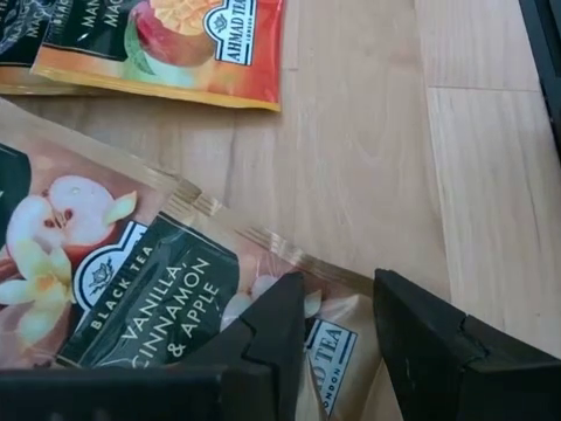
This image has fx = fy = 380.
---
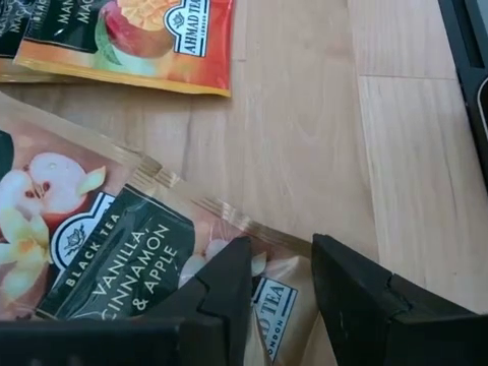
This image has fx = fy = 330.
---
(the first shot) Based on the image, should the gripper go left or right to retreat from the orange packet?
Right.
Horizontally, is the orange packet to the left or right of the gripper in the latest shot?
Left.
